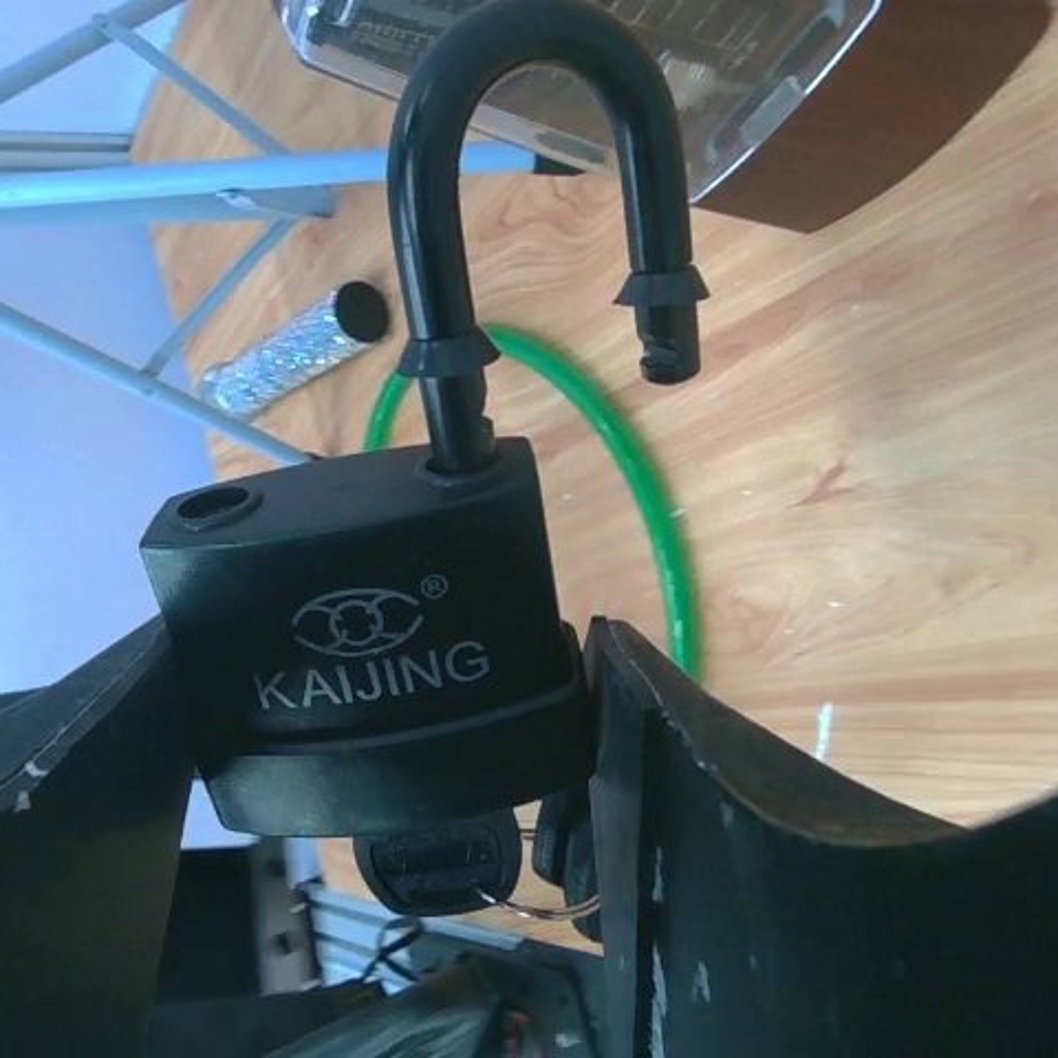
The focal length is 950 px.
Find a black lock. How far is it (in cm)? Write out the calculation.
Position in the image: (378, 666)
Edges: (181, 689), (556, 601)
Apparent size = √((556 - 181)² + (689 - 601)²) = 385 px
Real size ≈ 5.1 cm
Distance from the camera = focal length × real size / apparent size = 950 × 5.1 / 385 = 12.6 cm
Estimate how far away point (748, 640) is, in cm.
38.4
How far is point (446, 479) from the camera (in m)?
0.122
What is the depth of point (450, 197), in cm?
10.8
